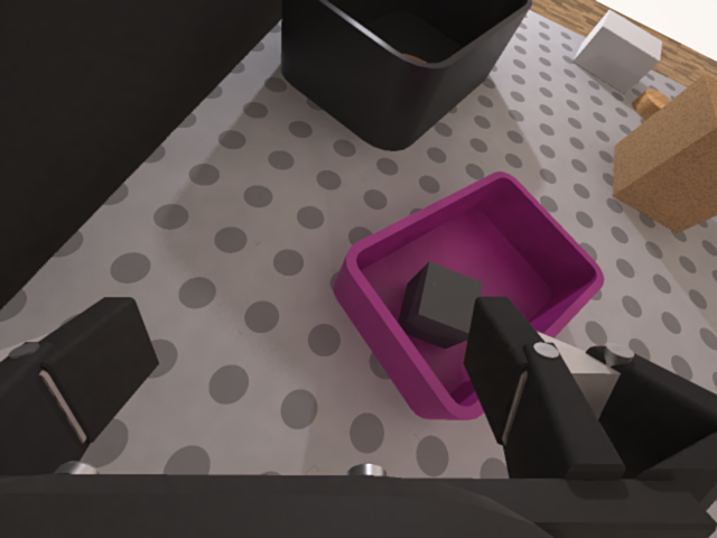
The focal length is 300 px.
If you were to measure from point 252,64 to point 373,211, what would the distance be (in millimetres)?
199

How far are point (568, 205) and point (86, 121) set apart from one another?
42.7 centimetres

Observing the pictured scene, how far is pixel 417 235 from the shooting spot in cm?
24.3

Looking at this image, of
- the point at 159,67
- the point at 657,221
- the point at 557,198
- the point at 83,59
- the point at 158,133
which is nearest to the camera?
the point at 83,59

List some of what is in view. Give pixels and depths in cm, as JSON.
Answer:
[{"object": "block", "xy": [439, 306], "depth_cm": 18.4}, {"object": "bin", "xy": [380, 75], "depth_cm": 23.8}, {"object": "box", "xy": [672, 160], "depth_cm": 30.2}, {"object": "cylinder", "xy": [649, 103], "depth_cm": 45.2}, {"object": "tray", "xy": [475, 248], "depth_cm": 26.3}]

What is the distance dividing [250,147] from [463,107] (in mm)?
255

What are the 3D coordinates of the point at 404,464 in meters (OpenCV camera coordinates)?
(0.028, 0.116, 0.180)

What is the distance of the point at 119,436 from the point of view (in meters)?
0.154

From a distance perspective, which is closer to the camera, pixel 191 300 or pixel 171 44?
pixel 191 300

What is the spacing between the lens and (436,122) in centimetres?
33.0

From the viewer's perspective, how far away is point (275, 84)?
296 millimetres

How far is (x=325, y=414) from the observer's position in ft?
0.595

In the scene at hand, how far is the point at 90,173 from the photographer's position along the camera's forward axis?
217 mm

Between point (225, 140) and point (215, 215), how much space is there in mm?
75

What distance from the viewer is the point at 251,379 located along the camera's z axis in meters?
0.180

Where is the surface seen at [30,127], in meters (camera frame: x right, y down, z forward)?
(-0.184, -0.080, 0.170)

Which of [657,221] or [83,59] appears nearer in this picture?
[83,59]

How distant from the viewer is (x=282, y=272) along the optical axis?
213 mm
